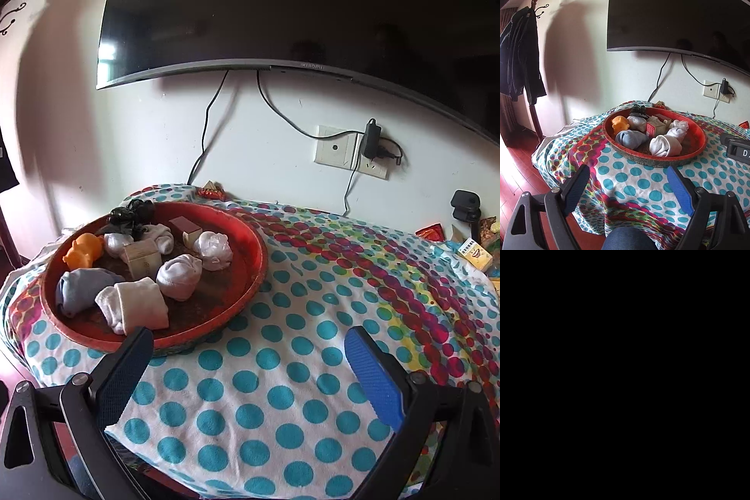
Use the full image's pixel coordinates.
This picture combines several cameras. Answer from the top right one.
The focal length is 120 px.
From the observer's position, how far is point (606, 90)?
718 mm

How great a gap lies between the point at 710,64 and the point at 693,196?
647mm

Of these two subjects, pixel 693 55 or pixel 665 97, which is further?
pixel 665 97

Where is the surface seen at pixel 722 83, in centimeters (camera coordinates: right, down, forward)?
(48.9, -22.3, 41.3)

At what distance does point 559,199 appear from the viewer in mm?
60

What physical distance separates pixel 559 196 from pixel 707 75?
690 mm

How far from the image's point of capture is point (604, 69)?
26.05 inches

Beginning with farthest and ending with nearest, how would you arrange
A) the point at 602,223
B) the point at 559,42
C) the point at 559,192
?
the point at 559,42, the point at 602,223, the point at 559,192

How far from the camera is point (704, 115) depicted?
1.805 feet

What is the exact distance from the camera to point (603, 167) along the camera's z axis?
0.24 meters

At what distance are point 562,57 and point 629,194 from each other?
0.99 meters

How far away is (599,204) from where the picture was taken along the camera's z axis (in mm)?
318

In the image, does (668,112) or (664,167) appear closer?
(664,167)

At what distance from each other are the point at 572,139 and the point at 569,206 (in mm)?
484

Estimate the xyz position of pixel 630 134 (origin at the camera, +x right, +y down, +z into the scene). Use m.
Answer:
(0.012, 0.022, 0.285)

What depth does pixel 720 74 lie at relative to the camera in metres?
0.42

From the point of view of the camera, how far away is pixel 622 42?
0.46 meters

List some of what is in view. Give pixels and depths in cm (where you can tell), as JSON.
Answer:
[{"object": "dotted cloth", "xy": [639, 182], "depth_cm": 20.7}, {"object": "round red tray", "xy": [697, 152], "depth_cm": 22.8}, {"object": "white rolled sock", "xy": [665, 147], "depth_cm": 24.6}, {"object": "orange toy pig", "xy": [619, 124], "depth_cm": 33.8}, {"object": "dark jacket", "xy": [514, 57]}, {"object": "grey-blue sock", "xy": [631, 139], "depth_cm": 27.7}]
